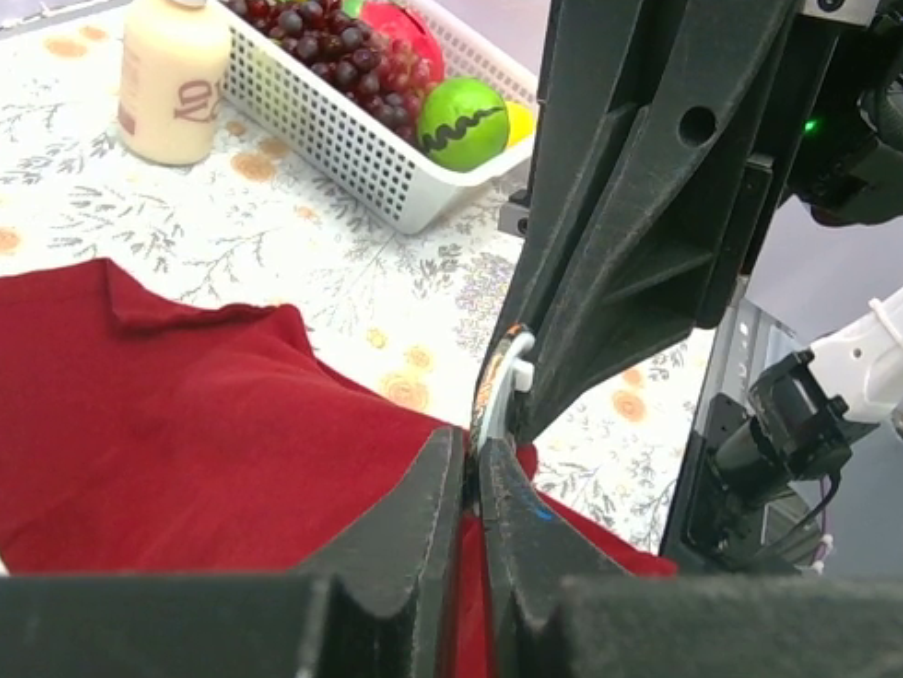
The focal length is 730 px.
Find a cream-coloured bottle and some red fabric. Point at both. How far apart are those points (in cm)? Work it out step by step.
Cream-coloured bottle: at (179, 41), depth ≈ 53.2 cm
Red fabric: at (142, 430), depth ≈ 44.9 cm
Gap in the image plane ≈ 28.1 cm
Depth gap = 53.2 − 44.9 = 8.3 cm
Straight-line distance = √(gap in the image plane² + depth gap²) = √(28.1² + 8.3²) = 29.3 cm
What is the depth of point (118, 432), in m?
0.44
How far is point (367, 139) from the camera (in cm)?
60.5
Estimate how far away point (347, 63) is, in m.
0.62
